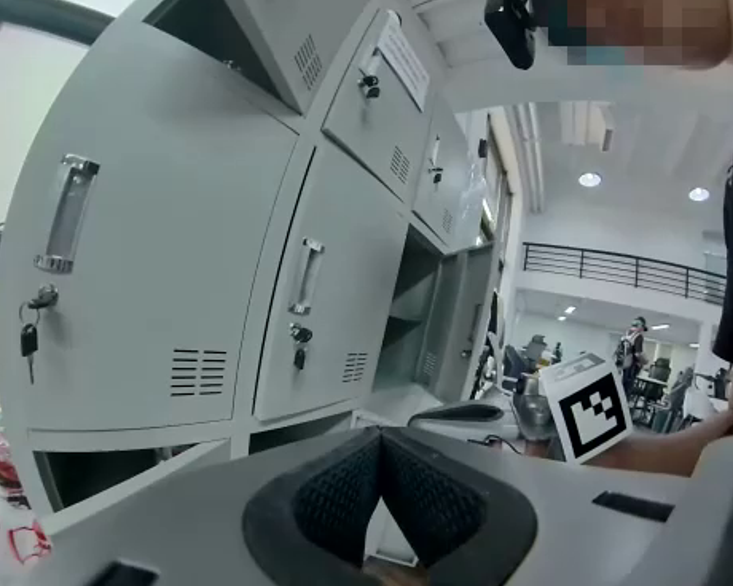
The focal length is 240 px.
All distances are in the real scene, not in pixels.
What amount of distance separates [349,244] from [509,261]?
20.089ft

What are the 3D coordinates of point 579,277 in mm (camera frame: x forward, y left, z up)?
(4885, -5392, 491)

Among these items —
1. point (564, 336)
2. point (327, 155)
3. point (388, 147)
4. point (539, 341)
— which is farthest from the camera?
point (564, 336)

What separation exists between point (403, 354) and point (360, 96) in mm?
747

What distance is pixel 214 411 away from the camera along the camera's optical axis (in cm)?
27.2

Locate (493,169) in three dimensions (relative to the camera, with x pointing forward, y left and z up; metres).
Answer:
(4.152, -2.453, 2.478)

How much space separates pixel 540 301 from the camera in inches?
211.26

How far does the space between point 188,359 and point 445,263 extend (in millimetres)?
704

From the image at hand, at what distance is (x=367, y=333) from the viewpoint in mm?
497

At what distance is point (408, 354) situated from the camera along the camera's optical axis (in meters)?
0.811

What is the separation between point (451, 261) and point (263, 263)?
56.1cm

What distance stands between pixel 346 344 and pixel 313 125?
38.1cm

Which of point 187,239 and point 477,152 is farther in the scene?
point 477,152

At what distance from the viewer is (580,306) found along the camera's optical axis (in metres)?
4.795

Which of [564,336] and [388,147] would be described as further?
[564,336]

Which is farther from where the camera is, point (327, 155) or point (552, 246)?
point (552, 246)

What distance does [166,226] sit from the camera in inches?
8.49

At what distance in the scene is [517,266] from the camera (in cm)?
556.9

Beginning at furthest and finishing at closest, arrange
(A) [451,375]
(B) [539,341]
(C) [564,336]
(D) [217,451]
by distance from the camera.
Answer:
(C) [564,336] → (B) [539,341] → (A) [451,375] → (D) [217,451]

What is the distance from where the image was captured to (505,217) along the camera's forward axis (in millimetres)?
5210

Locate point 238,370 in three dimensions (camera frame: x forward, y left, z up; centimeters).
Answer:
(29.8, 17.7, -10.3)

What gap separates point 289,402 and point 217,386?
0.382 feet

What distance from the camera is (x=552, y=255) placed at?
212.91 inches
